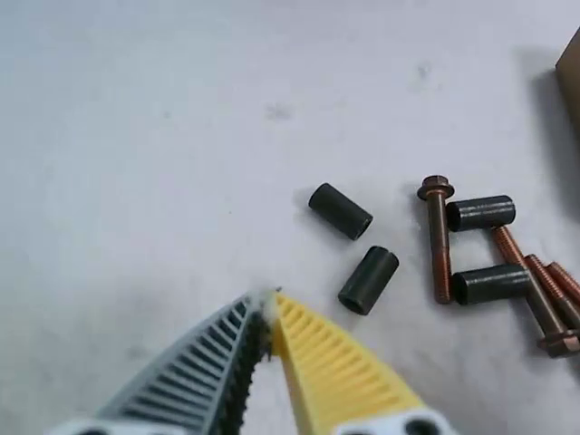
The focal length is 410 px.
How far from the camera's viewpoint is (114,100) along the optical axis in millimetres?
286

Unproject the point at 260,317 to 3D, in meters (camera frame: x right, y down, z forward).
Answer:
(-0.009, 0.029, 0.122)

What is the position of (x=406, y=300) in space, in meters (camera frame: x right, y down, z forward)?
(0.061, 0.043, 0.217)

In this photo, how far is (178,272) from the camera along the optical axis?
0.217 metres

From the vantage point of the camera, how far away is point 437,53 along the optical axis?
32.3 cm

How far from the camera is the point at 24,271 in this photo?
217 mm

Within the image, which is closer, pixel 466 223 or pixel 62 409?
pixel 62 409

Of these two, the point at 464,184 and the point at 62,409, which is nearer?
the point at 62,409

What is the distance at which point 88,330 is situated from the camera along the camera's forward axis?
0.200 metres

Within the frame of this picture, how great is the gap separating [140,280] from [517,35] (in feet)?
1.133

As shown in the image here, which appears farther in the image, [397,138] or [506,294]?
[397,138]

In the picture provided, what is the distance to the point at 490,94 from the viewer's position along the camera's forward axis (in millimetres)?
303

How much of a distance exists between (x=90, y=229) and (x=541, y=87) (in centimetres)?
32.8

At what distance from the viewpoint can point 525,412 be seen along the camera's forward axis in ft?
0.632

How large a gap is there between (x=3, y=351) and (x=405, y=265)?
0.207m

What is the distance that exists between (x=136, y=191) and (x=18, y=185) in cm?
7.1

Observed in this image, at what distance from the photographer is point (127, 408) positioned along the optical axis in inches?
3.23

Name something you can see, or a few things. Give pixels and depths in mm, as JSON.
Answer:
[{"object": "bare bolt", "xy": [439, 237], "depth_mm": 225}]
